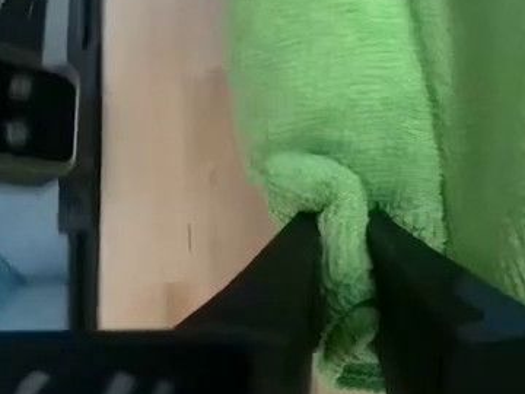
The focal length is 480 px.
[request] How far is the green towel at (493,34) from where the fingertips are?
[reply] 2 in.
